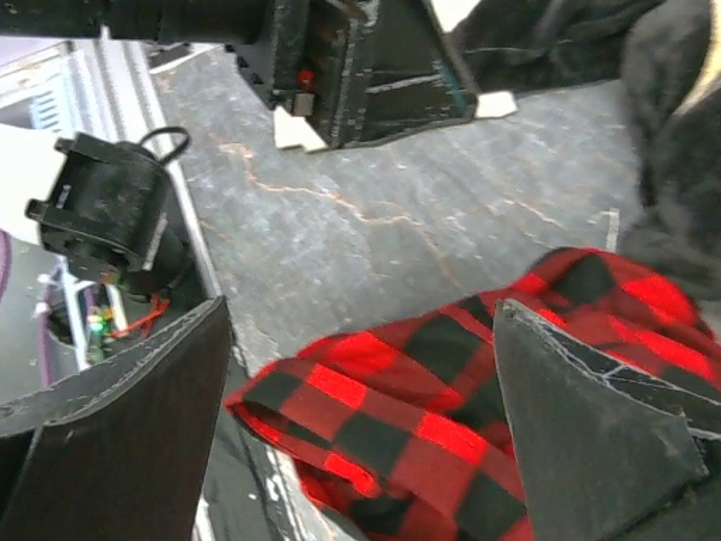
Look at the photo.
In camera coordinates, the spot at pixel column 212, row 21 has a depth of 7.6 in.
The depth of the spot at pixel column 371, row 434 is 12.1 in.
The image puts the spot at pixel column 49, row 16 at a depth of 6.8 in.
